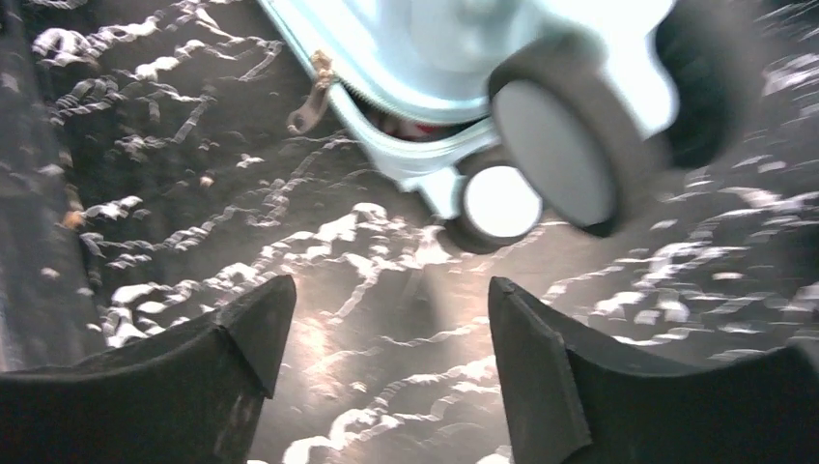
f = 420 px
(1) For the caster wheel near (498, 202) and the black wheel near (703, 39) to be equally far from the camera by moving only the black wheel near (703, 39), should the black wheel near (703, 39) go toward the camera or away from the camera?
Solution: Away from the camera
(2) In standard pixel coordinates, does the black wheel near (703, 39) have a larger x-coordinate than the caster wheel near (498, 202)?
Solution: Yes
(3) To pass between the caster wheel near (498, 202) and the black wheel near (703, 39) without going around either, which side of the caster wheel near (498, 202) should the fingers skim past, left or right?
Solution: Right
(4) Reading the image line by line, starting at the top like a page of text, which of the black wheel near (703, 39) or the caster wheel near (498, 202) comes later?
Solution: The caster wheel
